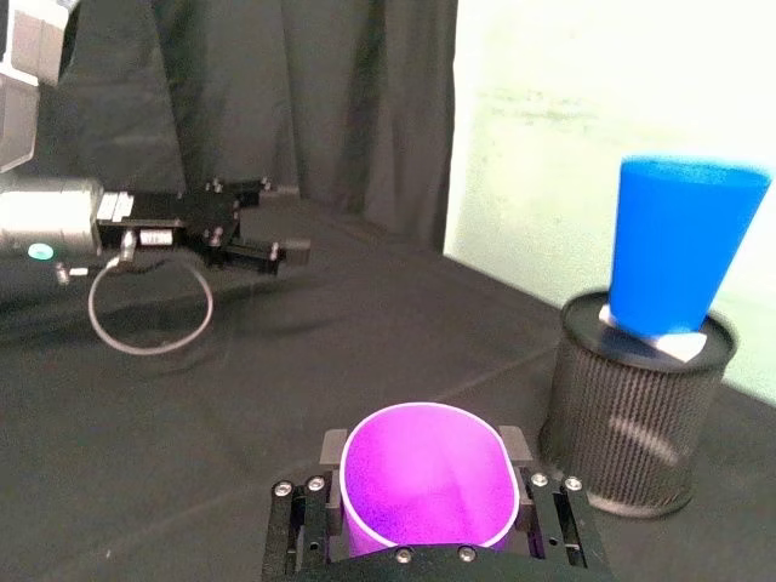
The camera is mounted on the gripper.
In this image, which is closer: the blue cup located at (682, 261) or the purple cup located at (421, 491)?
The purple cup.

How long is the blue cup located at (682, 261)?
9.1 cm.

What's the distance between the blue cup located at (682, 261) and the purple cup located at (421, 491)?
15.7 cm.

